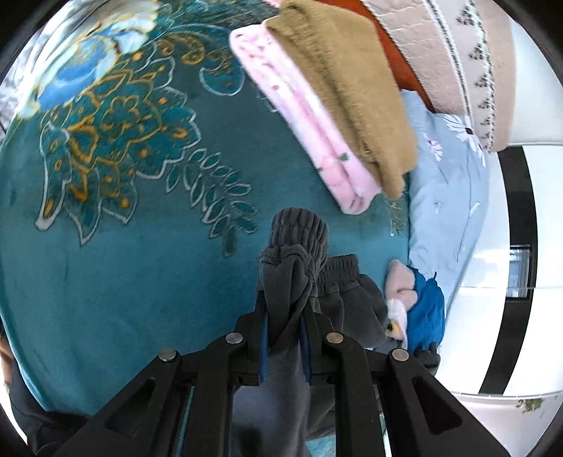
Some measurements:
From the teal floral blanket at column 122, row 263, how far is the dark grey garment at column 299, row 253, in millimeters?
123 millimeters.
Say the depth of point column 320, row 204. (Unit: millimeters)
270 millimeters.
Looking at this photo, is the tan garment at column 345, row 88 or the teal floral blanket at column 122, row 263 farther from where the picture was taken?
The tan garment.
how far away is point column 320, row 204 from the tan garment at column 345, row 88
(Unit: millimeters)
147 millimeters.
